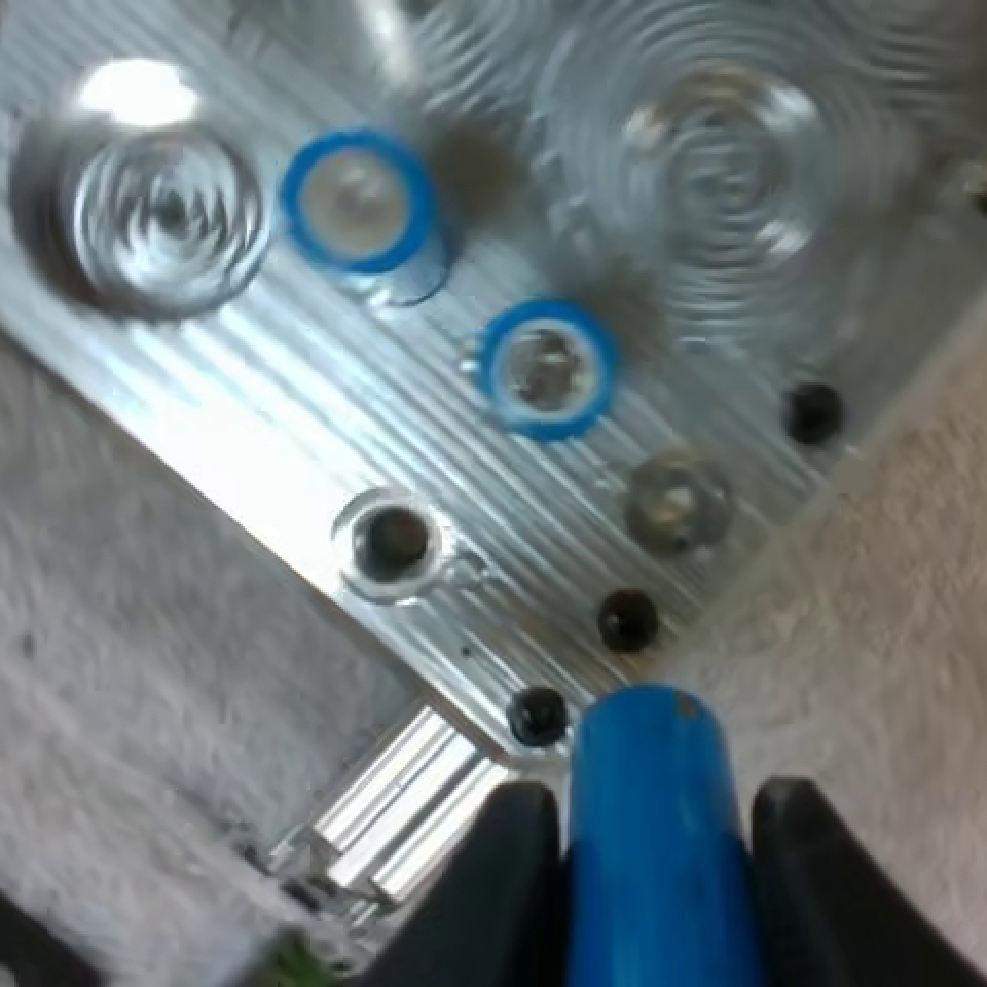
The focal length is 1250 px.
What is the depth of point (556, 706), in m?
0.209
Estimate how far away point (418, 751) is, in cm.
24.4
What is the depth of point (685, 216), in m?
0.204
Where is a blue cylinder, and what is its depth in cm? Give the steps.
Position in the image: (360, 206)
Edges: (293, 241), (437, 200)
Span in the image = √((437 − 293)² + (241 − 200)²) = 150 px
Actual span ≈ 1.9 cm
Depth = focal length × actual span / span in the image = 1250 × 1.9 / 150 = 15.8 cm
